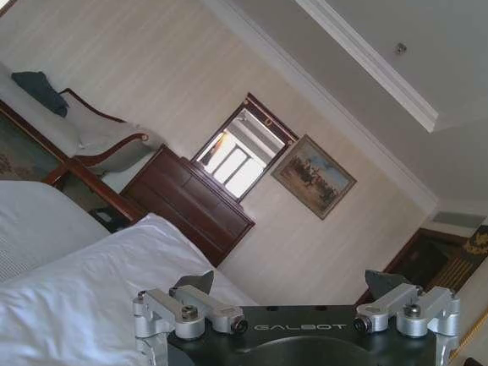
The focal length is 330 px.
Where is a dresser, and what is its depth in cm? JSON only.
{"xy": [172, 188], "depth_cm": 315.3}
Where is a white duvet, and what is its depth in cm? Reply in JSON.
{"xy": [68, 343], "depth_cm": 57.7}
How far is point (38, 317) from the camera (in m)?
0.56
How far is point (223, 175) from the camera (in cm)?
361.9
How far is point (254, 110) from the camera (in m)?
3.61
